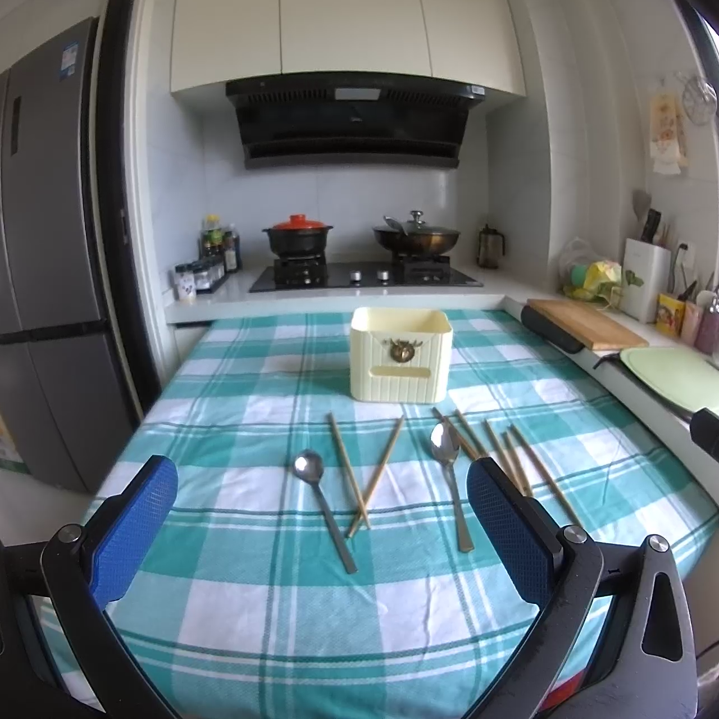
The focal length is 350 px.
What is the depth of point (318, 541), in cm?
32.8
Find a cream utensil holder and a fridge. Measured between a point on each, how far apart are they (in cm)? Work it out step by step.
Cream utensil holder: at (399, 347), depth ~ 51.6 cm
Fridge: at (56, 365), depth ~ 96.6 cm
Difference across the image ~ 104.9 cm
Depth difference = 96.6 - 51.6 = 45.0 cm
Distance = sqrt(difference across the image**2 + depth difference**2) = sqrt(104.9**2 + 45.0**2) = 114.1 cm
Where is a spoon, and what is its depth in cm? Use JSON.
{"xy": [309, 464], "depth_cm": 41.5}
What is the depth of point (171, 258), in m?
1.004
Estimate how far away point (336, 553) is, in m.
0.312
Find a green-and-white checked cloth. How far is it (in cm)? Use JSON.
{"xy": [243, 616], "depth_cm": 24.4}
